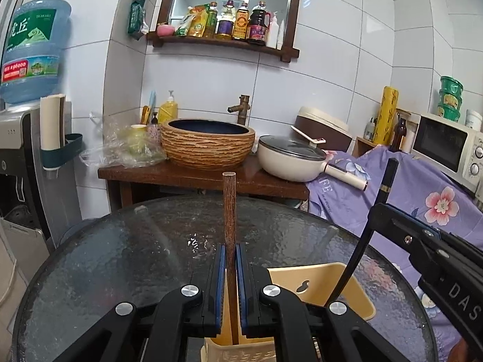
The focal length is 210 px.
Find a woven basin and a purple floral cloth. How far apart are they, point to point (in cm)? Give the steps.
Woven basin: pixel (194, 143), depth ≈ 70.1 cm
Purple floral cloth: pixel (335, 206), depth ≈ 74.2 cm
Gap across the image ≈ 56.4 cm
Depth gap = 74.2 - 70.1 = 4.1 cm
Distance = √(gap across the image² + depth gap²) = √(56.4² + 4.1²) = 56.5 cm
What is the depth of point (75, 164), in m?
0.723
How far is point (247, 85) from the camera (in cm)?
101.0
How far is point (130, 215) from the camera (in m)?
0.470
